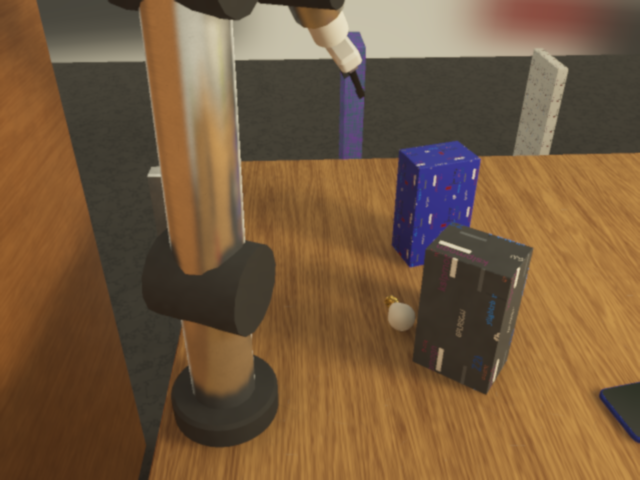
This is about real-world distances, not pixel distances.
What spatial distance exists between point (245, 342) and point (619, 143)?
344.3 centimetres

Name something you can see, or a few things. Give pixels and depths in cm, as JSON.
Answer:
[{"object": "box", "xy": [432, 195], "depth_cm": 86.2}]

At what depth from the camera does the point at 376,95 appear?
13.569 feet

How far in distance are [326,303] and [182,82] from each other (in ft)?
1.514

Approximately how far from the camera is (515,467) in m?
0.628

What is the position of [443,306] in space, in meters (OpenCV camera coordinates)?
(0.141, 0.076, 0.684)

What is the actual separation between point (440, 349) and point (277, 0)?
454 millimetres

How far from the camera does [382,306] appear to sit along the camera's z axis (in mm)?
846

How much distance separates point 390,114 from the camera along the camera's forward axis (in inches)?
151.35

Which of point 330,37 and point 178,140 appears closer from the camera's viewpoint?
point 178,140

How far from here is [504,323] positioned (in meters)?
0.659

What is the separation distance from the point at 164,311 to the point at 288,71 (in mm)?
4219

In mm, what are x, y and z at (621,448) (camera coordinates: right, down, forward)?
(326, 225, 647)

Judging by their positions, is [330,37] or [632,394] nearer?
[632,394]

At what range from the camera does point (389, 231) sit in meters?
1.011

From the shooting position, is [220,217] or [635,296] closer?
[220,217]

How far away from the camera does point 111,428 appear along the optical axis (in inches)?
55.69

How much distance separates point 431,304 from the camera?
69.3 cm
